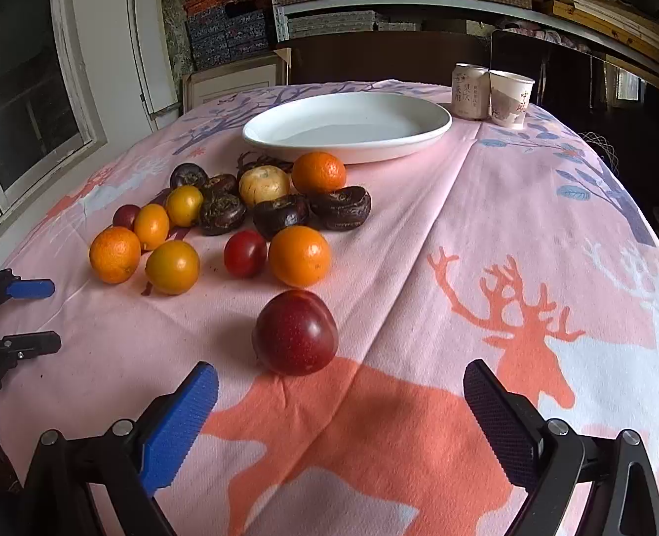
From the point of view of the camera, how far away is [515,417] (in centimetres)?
6.6

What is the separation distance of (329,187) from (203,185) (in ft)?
0.434

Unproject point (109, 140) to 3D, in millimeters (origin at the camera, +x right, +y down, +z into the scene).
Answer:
(-1069, -625, 1089)

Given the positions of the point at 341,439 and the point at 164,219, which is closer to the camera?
the point at 341,439

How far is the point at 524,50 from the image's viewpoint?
0.748m

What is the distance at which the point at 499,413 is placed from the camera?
0.244 feet

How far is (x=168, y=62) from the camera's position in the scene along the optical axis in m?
1.209

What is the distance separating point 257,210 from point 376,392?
0.158 meters

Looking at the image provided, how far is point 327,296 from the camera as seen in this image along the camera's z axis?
0.579 ft

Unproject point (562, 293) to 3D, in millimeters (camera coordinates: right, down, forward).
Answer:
(146, 15, 150)

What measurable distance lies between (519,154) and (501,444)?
33.7 centimetres

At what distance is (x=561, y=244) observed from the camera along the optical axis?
179mm

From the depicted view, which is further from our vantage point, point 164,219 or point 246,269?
point 164,219

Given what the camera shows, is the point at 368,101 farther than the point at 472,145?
Yes

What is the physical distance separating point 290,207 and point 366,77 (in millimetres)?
1198

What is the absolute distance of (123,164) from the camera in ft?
1.437

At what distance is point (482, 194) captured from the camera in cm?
23.7
